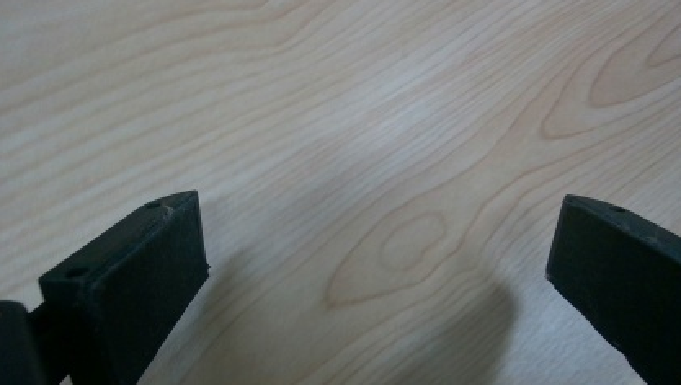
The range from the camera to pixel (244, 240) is 10.6 centimetres.
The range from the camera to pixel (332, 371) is 9.1 centimetres.
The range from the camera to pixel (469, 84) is 13.7 centimetres.
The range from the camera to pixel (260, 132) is 12.3 centimetres.
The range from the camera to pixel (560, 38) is 15.1 centimetres.
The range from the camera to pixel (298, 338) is 9.4 centimetres.
